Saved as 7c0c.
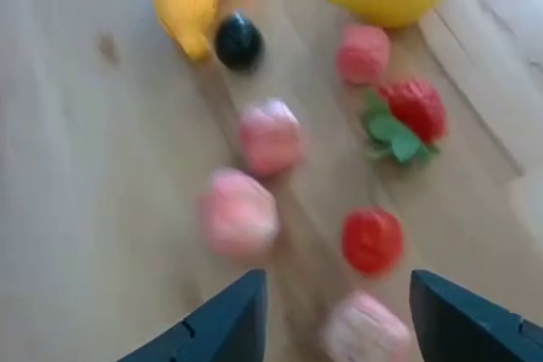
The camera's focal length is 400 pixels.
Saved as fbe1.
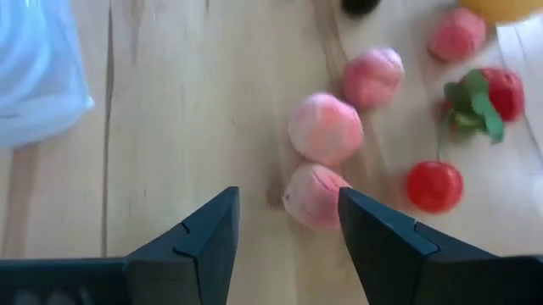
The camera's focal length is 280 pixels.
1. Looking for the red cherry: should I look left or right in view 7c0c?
right
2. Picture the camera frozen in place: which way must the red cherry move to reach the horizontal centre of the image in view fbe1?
left
